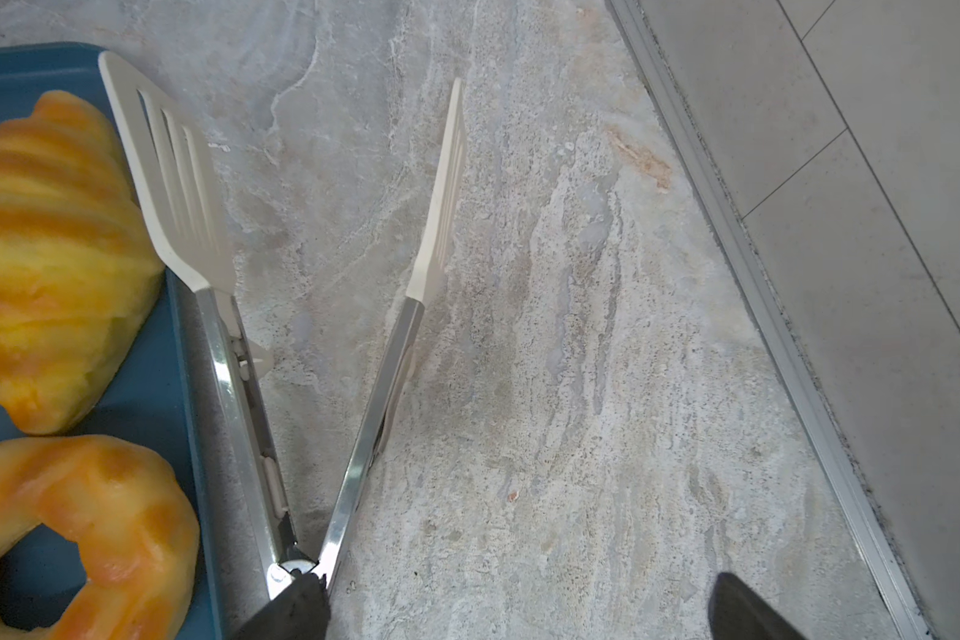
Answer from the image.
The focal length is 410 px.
The left-right offset of the striped croissant at pixel (48, 258) with respect to the end effector is 0.176 meters left.
From where the picture was taken, the striped croissant at pixel (48, 258) is about 0.160 meters away.
The distance from the fingertips to the doughnut at pixel (97, 488) is 0.173 meters.
